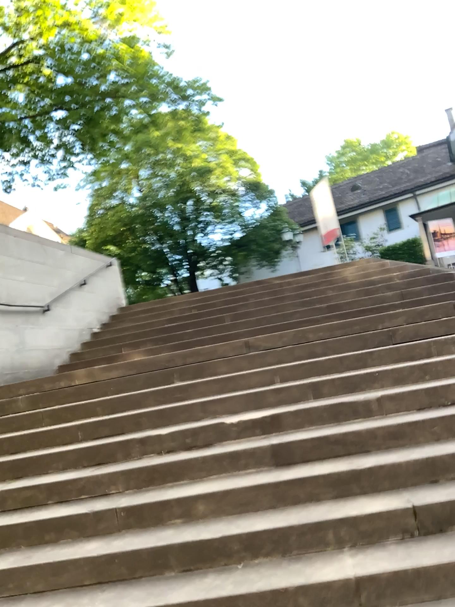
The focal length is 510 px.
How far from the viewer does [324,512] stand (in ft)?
8.69

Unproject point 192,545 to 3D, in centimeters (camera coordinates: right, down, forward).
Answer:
(-18, 129, 264)

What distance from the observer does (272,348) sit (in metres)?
4.78

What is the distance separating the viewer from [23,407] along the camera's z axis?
4.55 m

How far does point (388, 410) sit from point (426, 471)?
2.27 feet

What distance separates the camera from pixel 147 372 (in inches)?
191

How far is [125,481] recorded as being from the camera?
3.27 metres

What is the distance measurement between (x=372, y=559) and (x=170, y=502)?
4.00ft

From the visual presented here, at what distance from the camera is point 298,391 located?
3984 mm

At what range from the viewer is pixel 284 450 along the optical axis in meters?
3.29

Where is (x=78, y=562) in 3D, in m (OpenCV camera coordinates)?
(-0.78, 1.40, 2.69)

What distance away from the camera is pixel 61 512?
3.05 m

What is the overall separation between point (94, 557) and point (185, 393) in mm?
1730

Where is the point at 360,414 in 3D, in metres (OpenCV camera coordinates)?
(0.92, 0.81, 3.50)

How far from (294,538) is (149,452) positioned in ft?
4.45

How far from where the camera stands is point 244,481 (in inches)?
120
